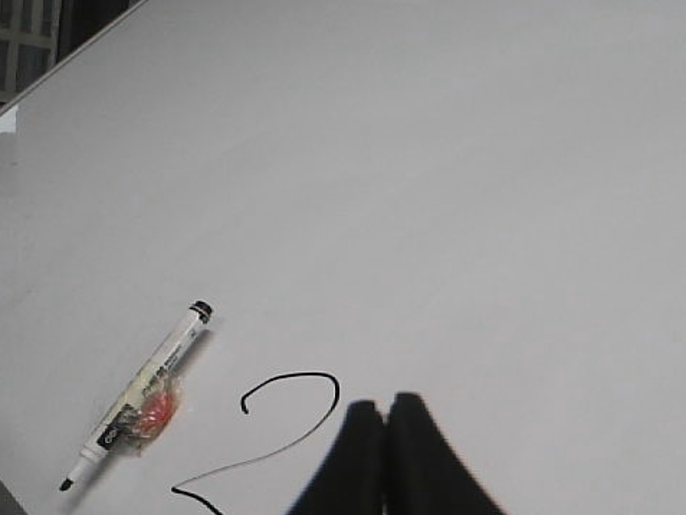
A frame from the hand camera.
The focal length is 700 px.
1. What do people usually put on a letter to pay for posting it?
A postage stamp
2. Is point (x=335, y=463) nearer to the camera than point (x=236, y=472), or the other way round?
point (x=335, y=463)
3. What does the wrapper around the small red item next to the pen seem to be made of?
It seems to be made of clear plastic.
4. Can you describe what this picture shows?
A marker lies uncapped beside a small red item in a clear wrapper on a pale board with a curvy line drawn on it, while dark gripper fingertips show at the bottom edge.
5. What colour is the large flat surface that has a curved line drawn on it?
It is a pale grey or white.
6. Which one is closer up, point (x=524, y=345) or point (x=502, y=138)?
point (x=524, y=345)
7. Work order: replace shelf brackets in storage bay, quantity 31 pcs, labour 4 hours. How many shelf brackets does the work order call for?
The work order calls for 31 pcs.
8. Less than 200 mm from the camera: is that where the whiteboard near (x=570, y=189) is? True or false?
false
